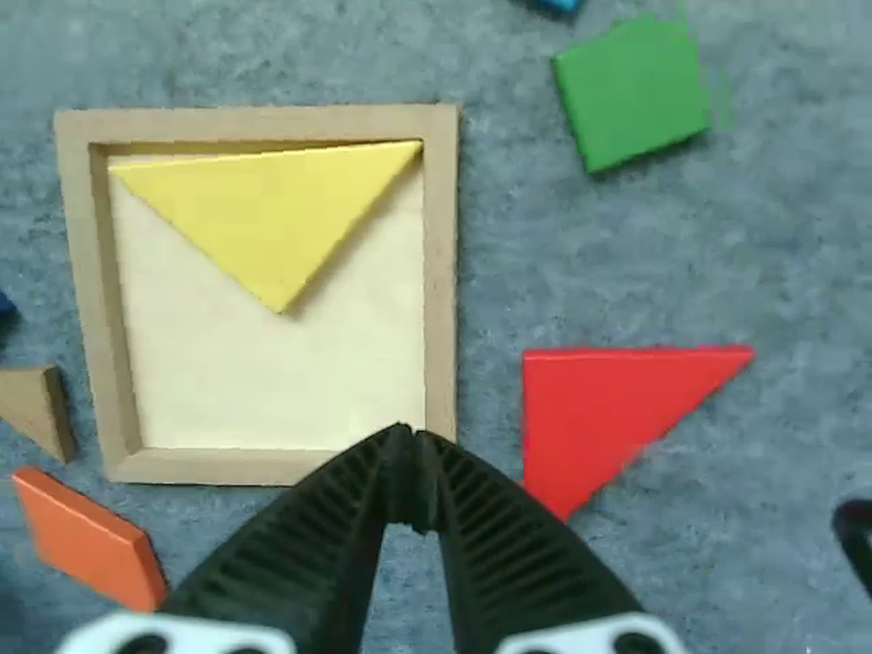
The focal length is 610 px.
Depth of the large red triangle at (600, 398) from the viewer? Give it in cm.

18.7 centimetres.

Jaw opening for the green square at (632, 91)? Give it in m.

0.036 metres.

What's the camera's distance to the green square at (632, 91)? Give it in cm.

16.7 centimetres.

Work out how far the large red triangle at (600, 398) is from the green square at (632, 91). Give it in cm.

8.8 centimetres.

